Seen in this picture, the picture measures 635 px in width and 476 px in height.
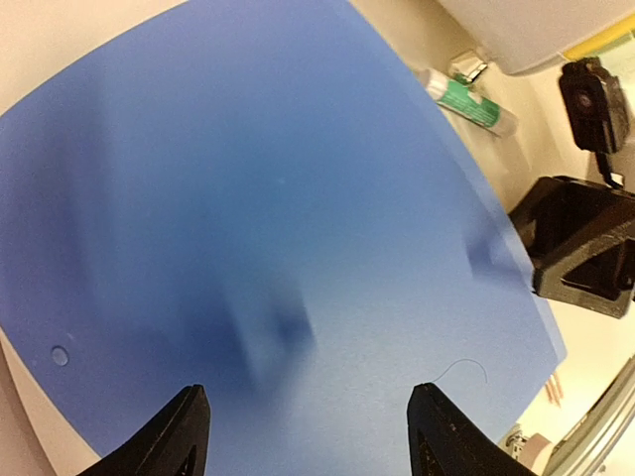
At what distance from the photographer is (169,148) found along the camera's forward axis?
15.5 cm

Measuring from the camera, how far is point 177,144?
0.157 metres

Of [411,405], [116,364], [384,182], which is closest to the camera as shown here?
[411,405]

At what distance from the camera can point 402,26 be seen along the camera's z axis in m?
0.206

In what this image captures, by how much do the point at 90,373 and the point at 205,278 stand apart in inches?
3.10

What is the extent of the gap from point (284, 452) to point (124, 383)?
9.1cm

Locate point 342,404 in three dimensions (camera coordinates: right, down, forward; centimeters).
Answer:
(1.9, 9.3, 16.6)

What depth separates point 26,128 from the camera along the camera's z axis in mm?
133

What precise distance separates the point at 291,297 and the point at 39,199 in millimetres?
141

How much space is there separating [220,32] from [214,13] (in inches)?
0.64

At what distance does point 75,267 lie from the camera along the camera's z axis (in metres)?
0.137

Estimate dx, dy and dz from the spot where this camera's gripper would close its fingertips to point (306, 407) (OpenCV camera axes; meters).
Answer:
(-0.001, 0.039, 0.068)

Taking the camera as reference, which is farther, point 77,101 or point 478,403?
point 478,403

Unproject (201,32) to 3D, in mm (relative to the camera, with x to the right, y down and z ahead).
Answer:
(-61, -116, 165)

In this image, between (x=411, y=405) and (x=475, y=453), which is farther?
(x=411, y=405)

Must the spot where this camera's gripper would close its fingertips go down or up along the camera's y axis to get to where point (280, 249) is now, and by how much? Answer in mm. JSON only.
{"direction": "up", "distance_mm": 44}

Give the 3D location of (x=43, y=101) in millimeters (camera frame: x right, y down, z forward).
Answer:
(-146, -72, 137)

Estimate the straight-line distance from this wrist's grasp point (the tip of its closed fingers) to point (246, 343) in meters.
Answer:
0.070

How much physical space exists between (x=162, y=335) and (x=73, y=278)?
5.3cm

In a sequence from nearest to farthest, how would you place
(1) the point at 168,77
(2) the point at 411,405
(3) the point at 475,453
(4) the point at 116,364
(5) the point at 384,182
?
1. (3) the point at 475,453
2. (2) the point at 411,405
3. (4) the point at 116,364
4. (1) the point at 168,77
5. (5) the point at 384,182

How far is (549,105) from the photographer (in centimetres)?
25.0

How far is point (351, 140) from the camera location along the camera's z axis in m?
0.184

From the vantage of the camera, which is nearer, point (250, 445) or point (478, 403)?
point (250, 445)

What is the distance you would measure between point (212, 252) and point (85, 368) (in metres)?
0.090

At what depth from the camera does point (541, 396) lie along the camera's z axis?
0.698 feet

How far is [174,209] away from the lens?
0.154 metres

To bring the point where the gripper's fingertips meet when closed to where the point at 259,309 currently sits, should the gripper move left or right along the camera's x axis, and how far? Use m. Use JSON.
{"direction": "left", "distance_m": 0.023}
